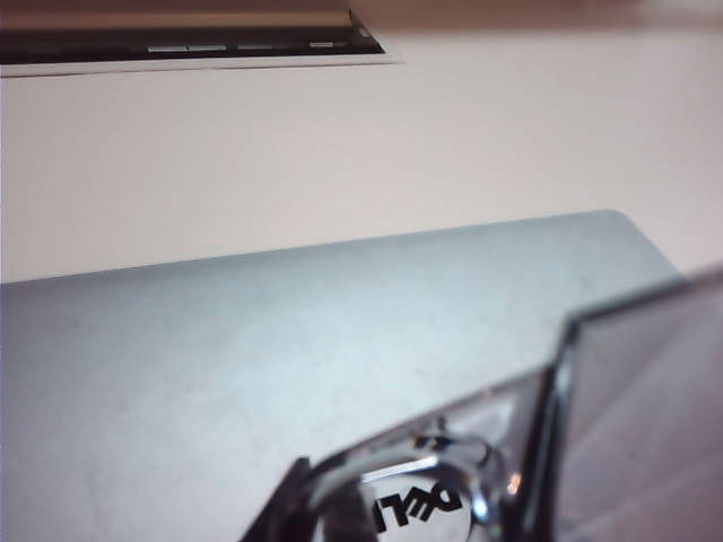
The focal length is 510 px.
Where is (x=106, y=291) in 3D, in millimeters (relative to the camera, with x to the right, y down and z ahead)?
(-98, 7, 191)

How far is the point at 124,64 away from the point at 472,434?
0.34 meters

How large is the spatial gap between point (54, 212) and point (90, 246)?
3.1 centimetres

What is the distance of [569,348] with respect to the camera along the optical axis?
0.20 m

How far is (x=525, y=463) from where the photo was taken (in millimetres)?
164

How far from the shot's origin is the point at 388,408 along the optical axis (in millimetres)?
173

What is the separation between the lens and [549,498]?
6.19 inches

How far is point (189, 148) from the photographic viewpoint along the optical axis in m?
0.30

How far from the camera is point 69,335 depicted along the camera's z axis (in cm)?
17.6

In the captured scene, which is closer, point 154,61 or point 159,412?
point 159,412

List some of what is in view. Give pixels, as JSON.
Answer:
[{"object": "glass", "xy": [632, 429]}]

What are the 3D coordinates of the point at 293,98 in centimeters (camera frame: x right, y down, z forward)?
(-5.3, -11.9, 35.2)

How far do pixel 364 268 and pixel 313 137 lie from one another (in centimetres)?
13.7

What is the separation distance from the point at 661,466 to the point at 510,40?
41.6cm

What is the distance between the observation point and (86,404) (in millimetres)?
160

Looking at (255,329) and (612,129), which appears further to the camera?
(612,129)

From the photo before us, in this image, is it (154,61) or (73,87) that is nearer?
(73,87)

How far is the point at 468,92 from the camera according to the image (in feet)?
1.29
